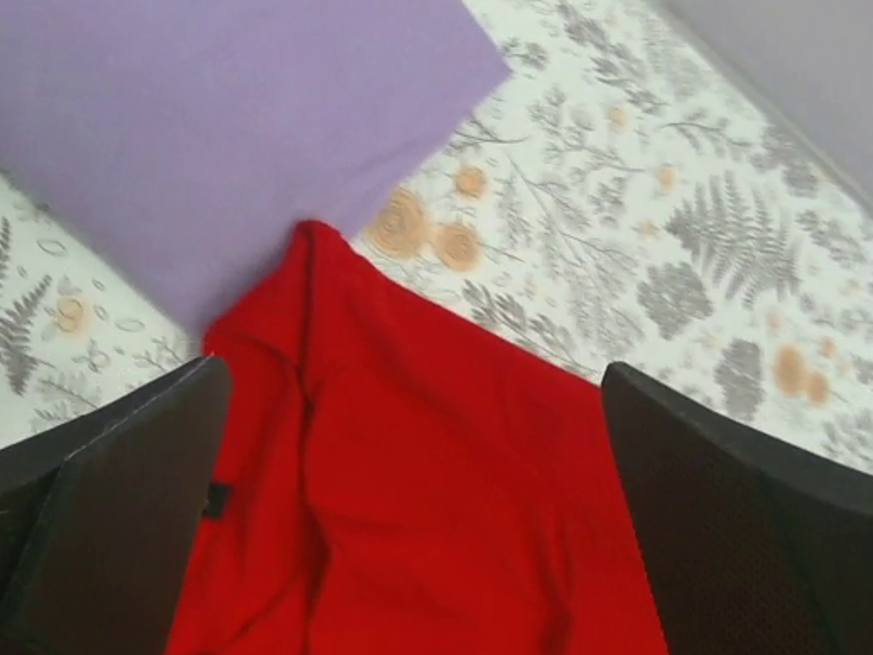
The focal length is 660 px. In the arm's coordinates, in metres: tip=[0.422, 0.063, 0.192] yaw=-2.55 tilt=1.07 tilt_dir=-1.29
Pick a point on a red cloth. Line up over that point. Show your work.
Red cloth: pixel (422, 532)
Spot straight below the gripper: (229, 369)
Offset right in the image ≈ 0.103 m
Offset up in the image ≈ -0.084 m
Image right, in the arm's axes = (cos(yaw), sin(yaw)) = (cos(-2.55), sin(-2.55)) = (-0.830, -0.558)
Image up, in the arm's axes = (-sin(yaw), cos(yaw)) = (0.558, -0.830)
Move = offset right · image right + offset up · image up = 0.103 · (-0.830, -0.558) + (-0.084) · (0.558, -0.830) = (-0.132, 0.012) m
New position = tip + move = (0.422, 0.063) + (-0.132, 0.012) = (0.290, 0.075) m
Distance to move = √((-0.132)² + 0.012²) = 0.133 m
Already lined up (within 0.02 m)? 0.133 ≥ 0.02, so no
